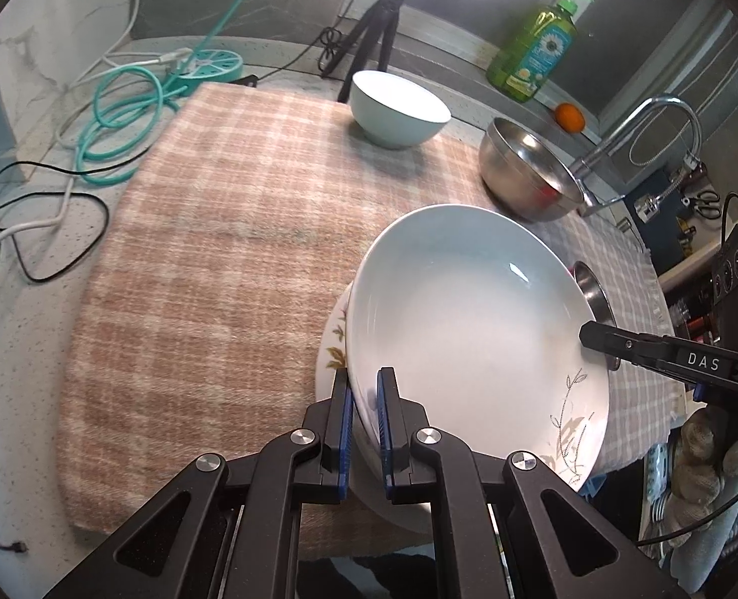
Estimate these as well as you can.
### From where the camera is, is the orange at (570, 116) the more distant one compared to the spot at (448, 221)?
yes

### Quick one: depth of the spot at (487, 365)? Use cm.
15.9 cm

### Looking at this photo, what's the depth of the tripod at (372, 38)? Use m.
0.287 m

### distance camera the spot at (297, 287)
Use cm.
20.0 cm

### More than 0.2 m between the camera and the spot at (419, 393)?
no

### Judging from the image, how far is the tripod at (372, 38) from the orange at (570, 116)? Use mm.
442 mm

